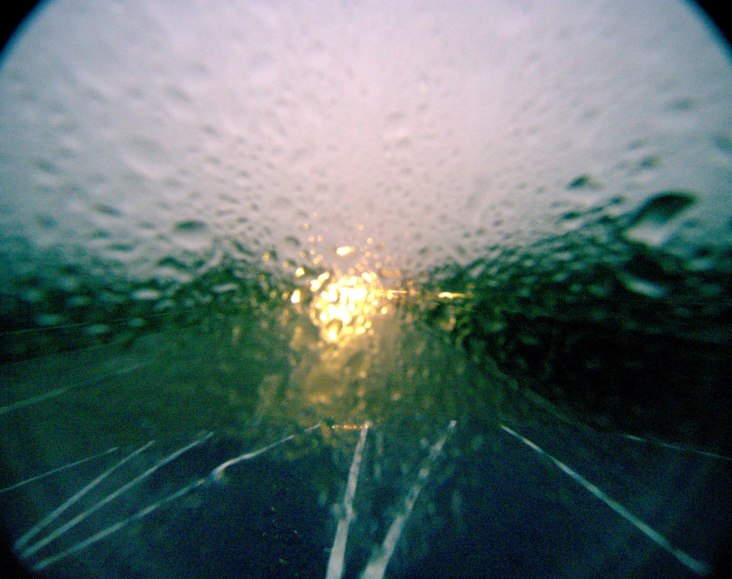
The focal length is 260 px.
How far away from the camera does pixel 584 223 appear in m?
28.0

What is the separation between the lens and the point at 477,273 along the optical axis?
47.0 metres

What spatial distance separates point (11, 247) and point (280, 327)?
56.8 m

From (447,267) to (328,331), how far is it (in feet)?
184

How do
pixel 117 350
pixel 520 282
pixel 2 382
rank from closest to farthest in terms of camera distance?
1. pixel 2 382
2. pixel 117 350
3. pixel 520 282

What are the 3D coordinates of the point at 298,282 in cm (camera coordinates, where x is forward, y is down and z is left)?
(5394, -206, 1450)

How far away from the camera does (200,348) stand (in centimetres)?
818

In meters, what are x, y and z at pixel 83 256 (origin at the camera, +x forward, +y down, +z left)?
(48.42, -6.66, 53.43)

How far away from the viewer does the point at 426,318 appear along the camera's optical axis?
1329 centimetres

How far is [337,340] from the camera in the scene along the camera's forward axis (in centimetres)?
846

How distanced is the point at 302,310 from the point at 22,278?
5194 cm

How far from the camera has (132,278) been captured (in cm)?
5657

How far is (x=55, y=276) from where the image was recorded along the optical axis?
142ft

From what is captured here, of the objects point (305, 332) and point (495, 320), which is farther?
point (305, 332)

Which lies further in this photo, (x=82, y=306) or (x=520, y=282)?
(x=82, y=306)

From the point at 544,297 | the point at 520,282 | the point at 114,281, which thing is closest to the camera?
the point at 544,297

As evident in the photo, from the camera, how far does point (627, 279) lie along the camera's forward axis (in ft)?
83.1

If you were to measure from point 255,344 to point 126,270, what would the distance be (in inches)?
2795

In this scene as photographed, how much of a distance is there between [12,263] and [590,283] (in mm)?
76647

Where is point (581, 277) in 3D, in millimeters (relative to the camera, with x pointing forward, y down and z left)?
(25320, -1464, -21079)

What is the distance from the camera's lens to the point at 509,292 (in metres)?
32.7

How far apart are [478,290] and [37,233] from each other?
75083mm

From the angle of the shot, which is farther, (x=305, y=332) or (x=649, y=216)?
(x=649, y=216)
